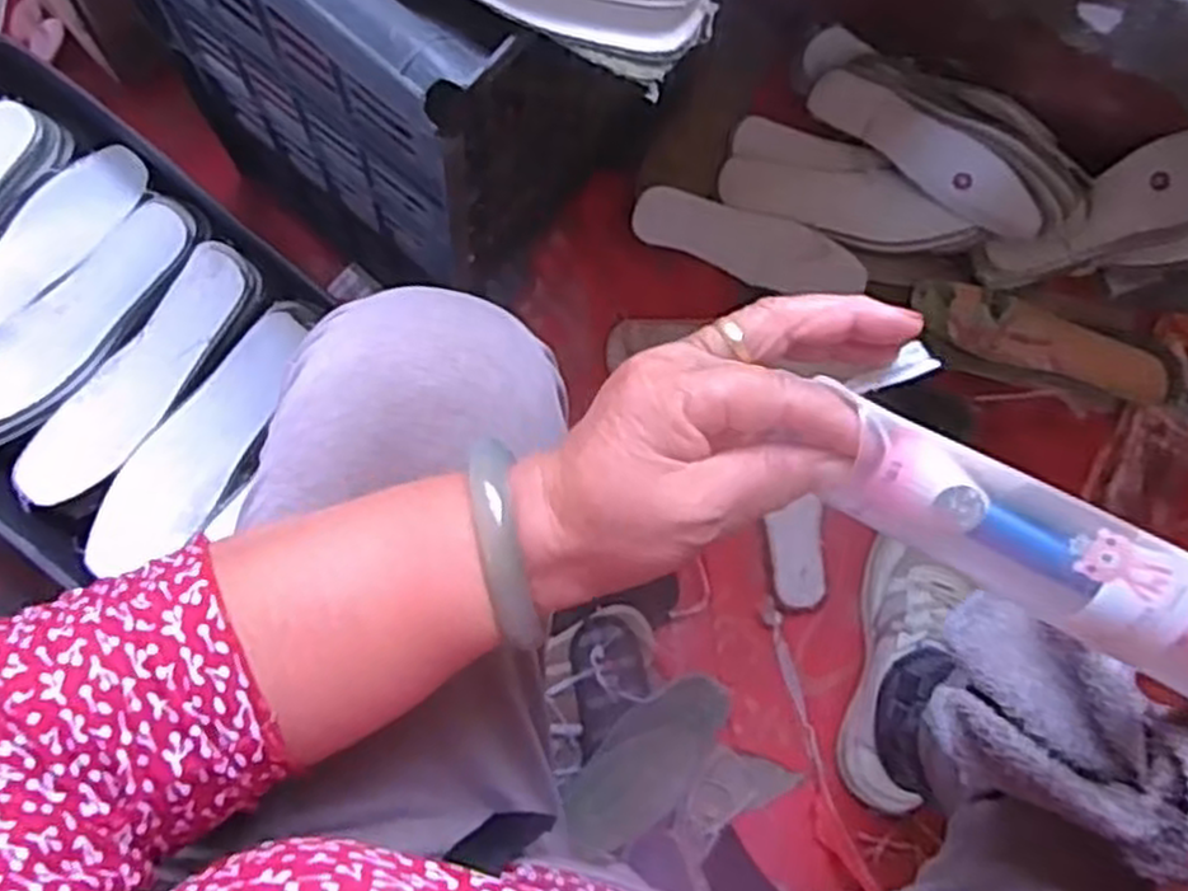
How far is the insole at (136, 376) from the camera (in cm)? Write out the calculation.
Edge pixels: (244, 258), (31, 505)
True size ≈ 23.9 cm
Apparent size = √((244 − 31)² + (505 − 258)²) = 326 px
Focal length ≈ 950 px
Depth = focal length × true size ÷ apparent size = 950 × 23.9 ÷ 326 = 69.6 cm
